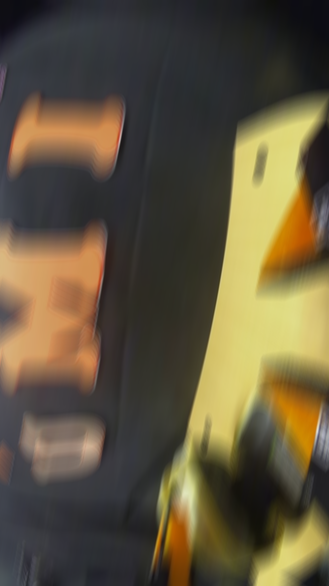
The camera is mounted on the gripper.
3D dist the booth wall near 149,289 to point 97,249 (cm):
17.9
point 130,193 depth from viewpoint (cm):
50.8
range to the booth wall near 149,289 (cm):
59.2
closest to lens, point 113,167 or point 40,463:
point 113,167
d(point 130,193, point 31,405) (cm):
64.9
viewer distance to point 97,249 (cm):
50.6
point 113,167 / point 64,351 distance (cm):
46.5
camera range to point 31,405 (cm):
51.5
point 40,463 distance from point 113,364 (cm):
55.1
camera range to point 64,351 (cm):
52.6
